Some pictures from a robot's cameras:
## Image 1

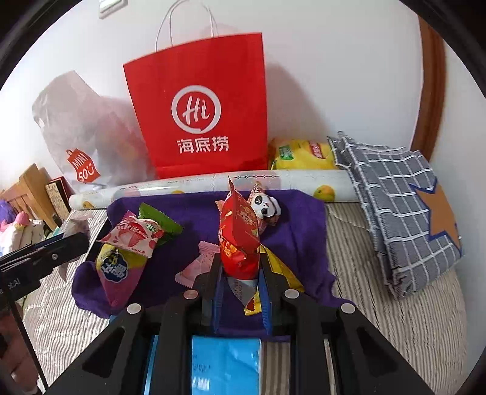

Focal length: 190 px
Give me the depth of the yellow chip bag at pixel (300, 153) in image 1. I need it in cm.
34
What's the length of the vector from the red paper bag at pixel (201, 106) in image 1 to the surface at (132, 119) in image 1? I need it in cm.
21
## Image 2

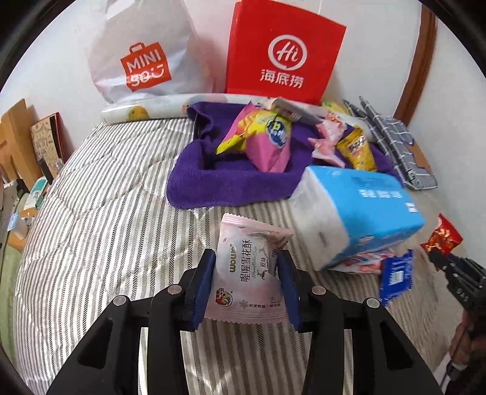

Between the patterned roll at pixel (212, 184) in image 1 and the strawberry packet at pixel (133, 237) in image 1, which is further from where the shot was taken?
patterned roll
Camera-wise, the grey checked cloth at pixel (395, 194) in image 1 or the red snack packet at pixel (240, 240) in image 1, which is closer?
red snack packet
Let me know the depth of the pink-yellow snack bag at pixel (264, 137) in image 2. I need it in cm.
19
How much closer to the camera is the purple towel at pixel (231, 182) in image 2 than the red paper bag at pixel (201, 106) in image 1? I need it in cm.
8
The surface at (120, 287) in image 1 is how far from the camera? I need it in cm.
18
